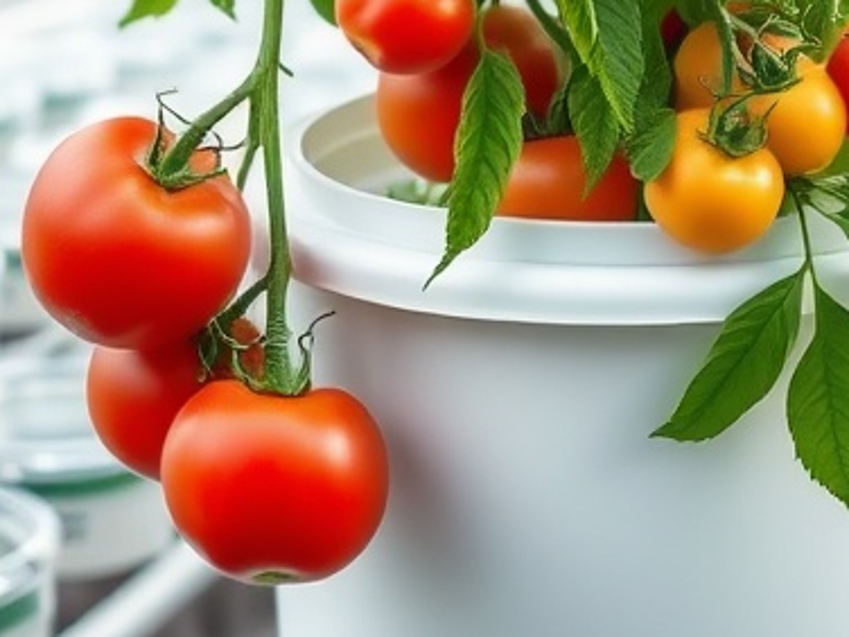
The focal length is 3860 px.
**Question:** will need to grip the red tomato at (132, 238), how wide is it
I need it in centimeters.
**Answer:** About 6.8 centimeters.

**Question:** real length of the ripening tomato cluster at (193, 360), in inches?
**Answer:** About 5.9 inches.

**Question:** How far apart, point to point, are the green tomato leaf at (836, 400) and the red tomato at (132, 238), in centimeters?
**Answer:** About 21.6 centimeters.

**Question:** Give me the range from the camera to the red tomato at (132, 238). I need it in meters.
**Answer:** About 1.141 meters.

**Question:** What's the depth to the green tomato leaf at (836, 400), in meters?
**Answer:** About 1.156 meters.

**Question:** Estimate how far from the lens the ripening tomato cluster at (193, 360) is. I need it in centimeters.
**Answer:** About 119.2 centimeters.

